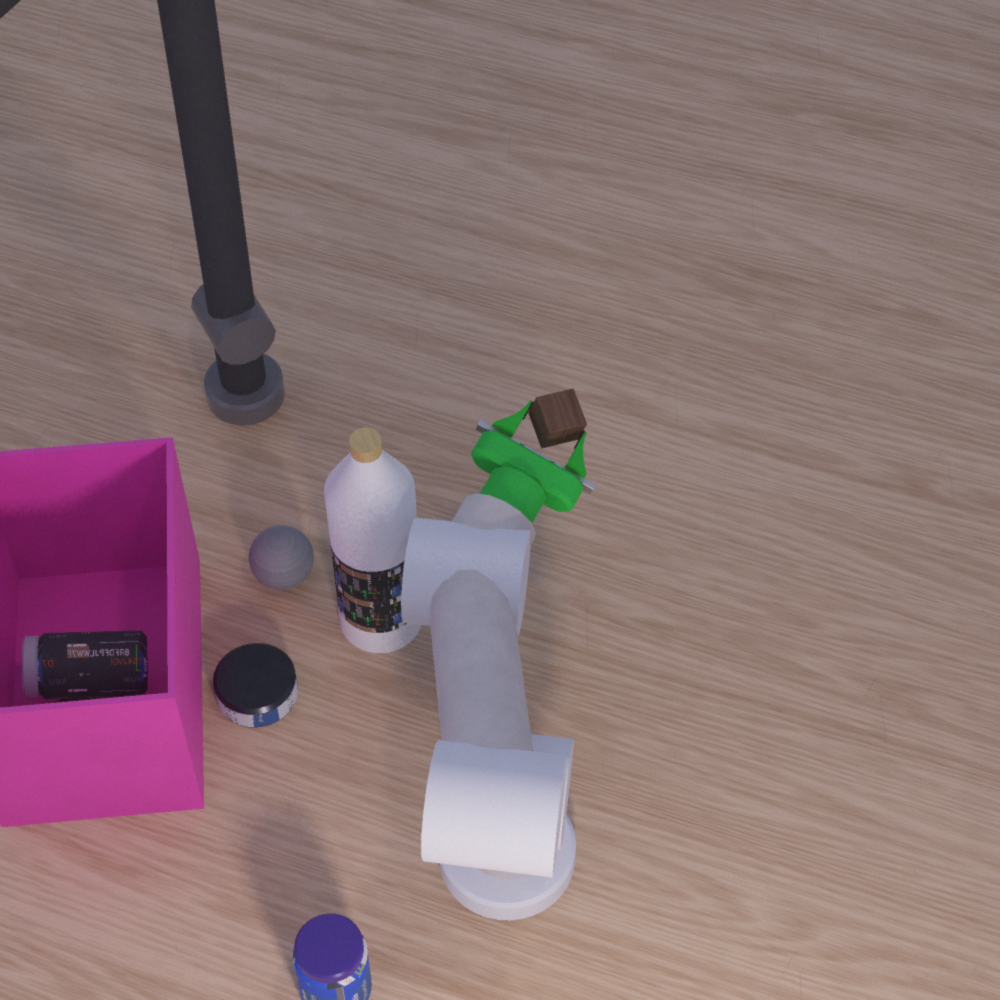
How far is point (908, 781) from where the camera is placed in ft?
6.469

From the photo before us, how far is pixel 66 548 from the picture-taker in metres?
2.073

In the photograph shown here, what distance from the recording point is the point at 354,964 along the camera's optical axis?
1.751m

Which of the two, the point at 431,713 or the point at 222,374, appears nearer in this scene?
the point at 431,713

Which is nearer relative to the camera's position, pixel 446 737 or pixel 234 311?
pixel 446 737

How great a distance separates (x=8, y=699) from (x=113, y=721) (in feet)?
0.811

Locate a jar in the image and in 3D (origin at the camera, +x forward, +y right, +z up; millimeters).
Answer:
[85,664], at (1942, -411, -163)

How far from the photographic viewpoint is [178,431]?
7.317ft

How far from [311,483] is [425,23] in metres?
0.776

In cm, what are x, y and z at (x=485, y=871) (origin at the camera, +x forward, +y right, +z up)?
(186.9, -1.4, -35.5)

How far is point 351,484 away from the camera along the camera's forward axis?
6.084ft

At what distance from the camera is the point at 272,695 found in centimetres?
198.8

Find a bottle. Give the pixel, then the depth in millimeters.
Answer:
(370, 542), 1892 millimeters

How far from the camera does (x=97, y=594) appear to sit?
6.882ft

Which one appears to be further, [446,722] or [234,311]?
[234,311]

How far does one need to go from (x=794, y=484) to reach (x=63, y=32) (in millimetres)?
1183

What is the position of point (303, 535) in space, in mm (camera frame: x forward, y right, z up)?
(2080, -209, -38)

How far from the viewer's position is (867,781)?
197.2cm

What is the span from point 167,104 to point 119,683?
91.6cm
